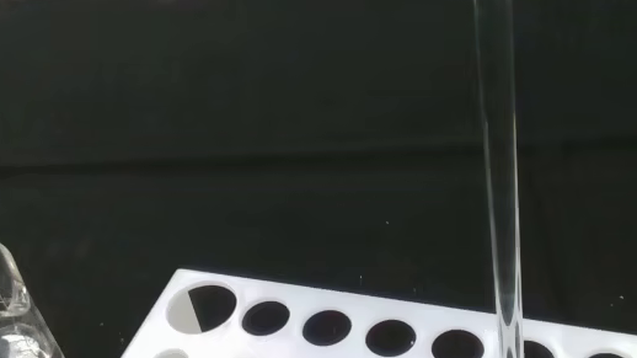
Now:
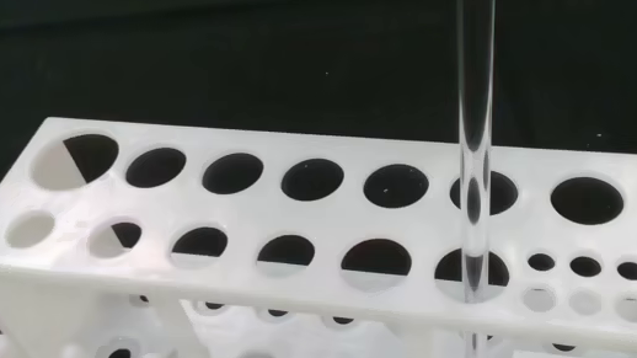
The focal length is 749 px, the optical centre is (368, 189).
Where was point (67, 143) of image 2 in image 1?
[191, 291]
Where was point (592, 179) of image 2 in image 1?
[615, 355]
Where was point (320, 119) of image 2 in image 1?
[382, 265]
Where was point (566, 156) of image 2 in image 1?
[594, 334]
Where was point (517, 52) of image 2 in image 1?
[553, 215]
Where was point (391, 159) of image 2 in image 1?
[454, 325]
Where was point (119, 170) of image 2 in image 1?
[237, 318]
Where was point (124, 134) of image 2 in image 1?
[241, 288]
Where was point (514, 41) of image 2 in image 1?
[551, 204]
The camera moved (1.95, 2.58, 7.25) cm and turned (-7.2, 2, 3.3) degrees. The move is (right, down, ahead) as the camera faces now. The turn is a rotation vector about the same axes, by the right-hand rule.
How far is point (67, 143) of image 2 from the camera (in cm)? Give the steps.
Same point in image 1: (191, 291)
Lens distortion: small
Without the rotation = (191, 291) rotated by (7.2, -2, -3.3) degrees = (169, 207)
Disparity in x = 169 − 67 = 102 px
Pixels from centre = 169 − 368 = -199 px
Depth = (focal length × move right − pixels from centre × move ahead) ÷ disparity = (749 × 1.95 − (-199) × 7.25) ÷ 102 = (1460.55 − (-1442.75)) ÷ 102 = 2903.3 ÷ 102 = 28.5 cm
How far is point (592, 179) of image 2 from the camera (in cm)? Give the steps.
Same point in image 1: (615, 355)
Lens distortion: small
Without the rotation = (615, 355) rotated by (7.2, -2, -3.3) degrees = (588, 244)
Disparity in y = 244 − 179 = 65 px
Pixels from centre = 244 − 189 = 55 px
Depth = (focal length × move down − pixels from centre × move ahead) ÷ disparity = (749 × 2.58 − 55 × 7.25) ÷ 65 = (1932.42 − 398.75) ÷ 65 = 1533.67 ÷ 65 = 23.6 cm
